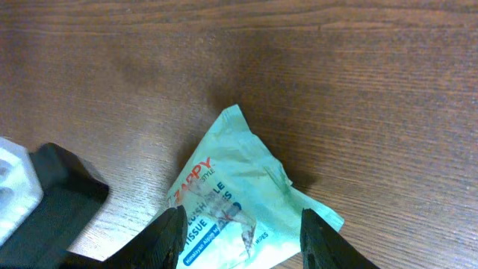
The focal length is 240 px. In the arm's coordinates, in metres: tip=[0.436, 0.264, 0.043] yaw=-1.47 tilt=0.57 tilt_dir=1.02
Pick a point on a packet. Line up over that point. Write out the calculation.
Packet: pixel (234, 193)
Where the gripper would land: (262, 200)
Gap right in the image: about -0.013 m
Gap up in the image: about 0.002 m
Image right, in the arm's axes = (cos(yaw), sin(yaw)) = (cos(-1.47), sin(-1.47)) = (0.101, -0.995)
Image up, in the arm's axes = (-sin(yaw), cos(yaw)) = (0.995, 0.101)
Move = gap right * image right + gap up * image up = -0.013 * (0.101, -0.995) + 0.002 * (0.995, 0.101) = (0.001, 0.013) m
New position = tip + move = (0.436, 0.264) + (0.001, 0.013) = (0.437, 0.277) m
Length of the move = sqrt(0.001^2 + 0.013^2) = 0.013 m
Already lined up (within 0.02 m)? 0.013 < 0.02, so yes
